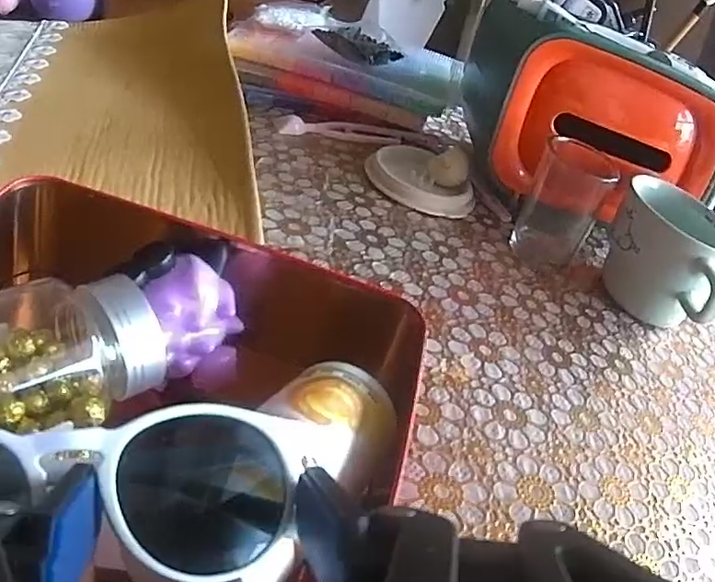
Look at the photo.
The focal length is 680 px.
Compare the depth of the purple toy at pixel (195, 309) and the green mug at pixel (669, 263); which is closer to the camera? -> purple toy
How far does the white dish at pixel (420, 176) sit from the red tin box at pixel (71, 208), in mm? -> 287
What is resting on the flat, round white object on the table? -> A small, pale, rounded object is resting on it.
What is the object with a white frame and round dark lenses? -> A pair of sunglasses
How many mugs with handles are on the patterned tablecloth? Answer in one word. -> One
